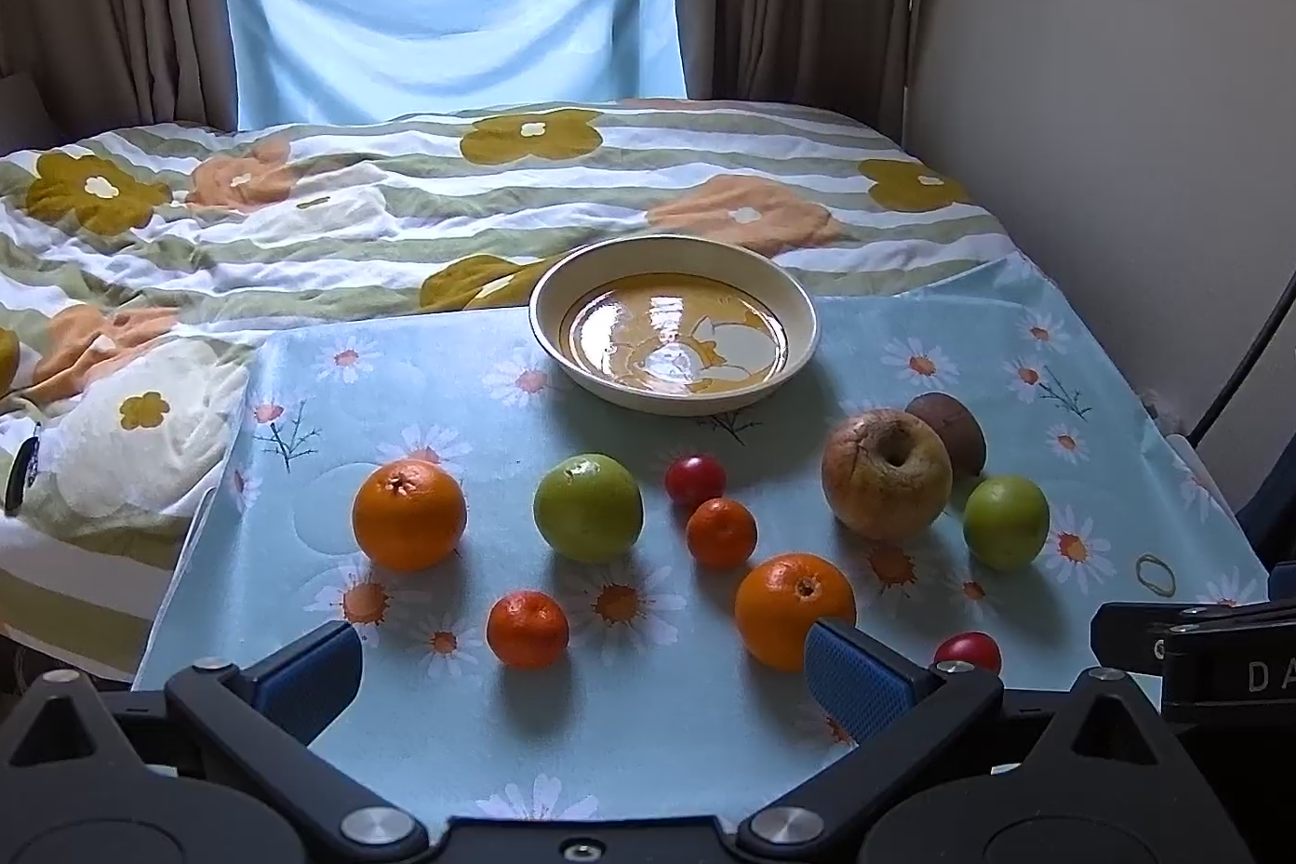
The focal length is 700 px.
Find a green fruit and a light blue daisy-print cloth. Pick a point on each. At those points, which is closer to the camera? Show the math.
Green fruit: pixel (585, 506), depth ~ 33.6 cm
Light blue daisy-print cloth: pixel (658, 716), depth ~ 30.4 cm
Depths: 30.4 < 33.6
Closer: light blue daisy-print cloth
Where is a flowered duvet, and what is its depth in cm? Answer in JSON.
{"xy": [100, 292], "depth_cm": 91.2}
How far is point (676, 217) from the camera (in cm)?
97.5
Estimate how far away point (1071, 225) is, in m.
0.928
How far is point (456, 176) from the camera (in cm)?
110.2
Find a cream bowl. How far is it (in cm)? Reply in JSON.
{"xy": [585, 271], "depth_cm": 51.4}
